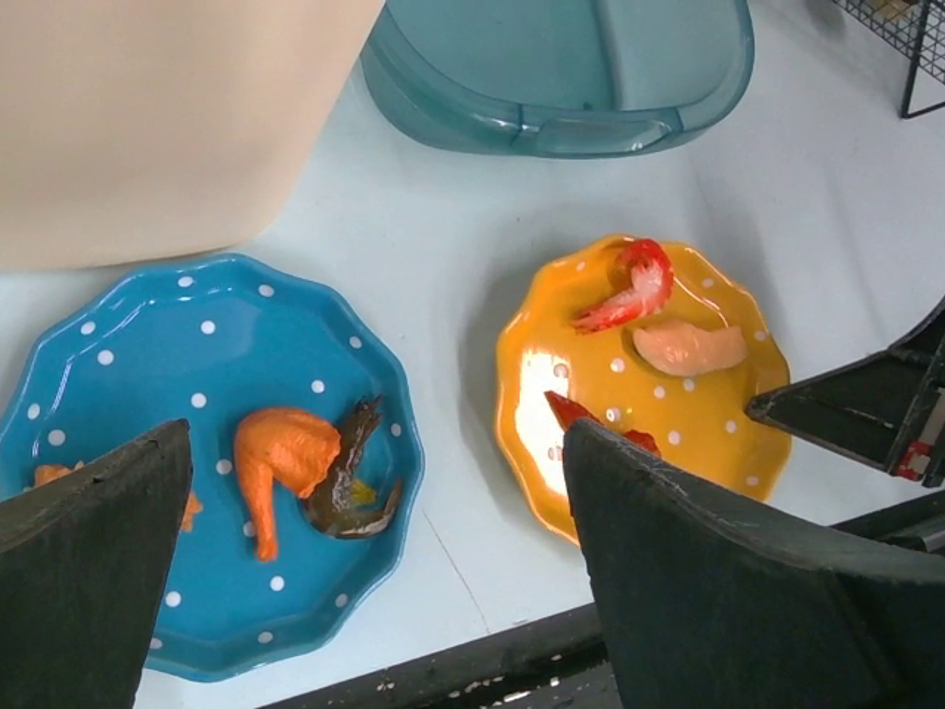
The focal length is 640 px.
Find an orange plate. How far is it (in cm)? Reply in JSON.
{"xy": [592, 368], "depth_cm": 38.8}
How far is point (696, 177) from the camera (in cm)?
45.5
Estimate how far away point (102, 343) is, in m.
0.308
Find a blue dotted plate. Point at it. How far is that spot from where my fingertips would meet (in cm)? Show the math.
Where the fingertips would meet: pixel (376, 436), depth ≈ 14.9 cm
Blue dotted plate: pixel (214, 338), depth ≈ 32.6 cm
Ahead = object depth - fingertip depth = 32.6 - 14.9 = 17.7 cm
Right of the fingertips ≈ -8.5 cm
Down from the fingertips ≈ -2.7 cm
Straight-line distance = √(ahead² + right² + down²) = √(17.7² + (-8.5)² + (-2.7)²) = 19.8 cm
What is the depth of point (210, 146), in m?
0.209
